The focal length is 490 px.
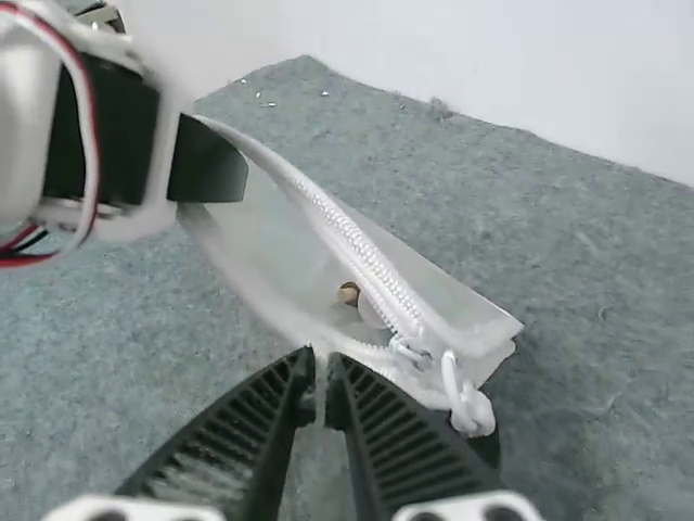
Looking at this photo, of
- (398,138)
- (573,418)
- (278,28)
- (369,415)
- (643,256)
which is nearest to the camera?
(369,415)

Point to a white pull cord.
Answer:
(468, 407)

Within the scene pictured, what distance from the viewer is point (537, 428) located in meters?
0.259

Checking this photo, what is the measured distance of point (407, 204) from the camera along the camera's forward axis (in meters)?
0.393

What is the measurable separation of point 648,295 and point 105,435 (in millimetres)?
339

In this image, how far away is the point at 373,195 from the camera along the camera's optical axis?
0.405 meters

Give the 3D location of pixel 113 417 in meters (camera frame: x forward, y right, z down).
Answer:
(0.289, -0.143, 0.092)

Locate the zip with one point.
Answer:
(347,255)

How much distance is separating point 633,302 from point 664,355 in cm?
3.9

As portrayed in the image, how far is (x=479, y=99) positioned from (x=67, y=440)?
0.449m

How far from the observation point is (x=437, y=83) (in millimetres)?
527

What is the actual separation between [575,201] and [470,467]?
13.25 inches

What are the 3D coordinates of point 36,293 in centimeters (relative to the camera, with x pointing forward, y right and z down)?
(36.6, -23.9, 2.4)

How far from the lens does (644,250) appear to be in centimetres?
33.7

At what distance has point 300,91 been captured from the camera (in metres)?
0.552

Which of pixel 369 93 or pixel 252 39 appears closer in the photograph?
pixel 369 93

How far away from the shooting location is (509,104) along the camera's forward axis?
0.476 metres

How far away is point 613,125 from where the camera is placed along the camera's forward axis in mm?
416

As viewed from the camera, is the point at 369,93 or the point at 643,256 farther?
the point at 369,93
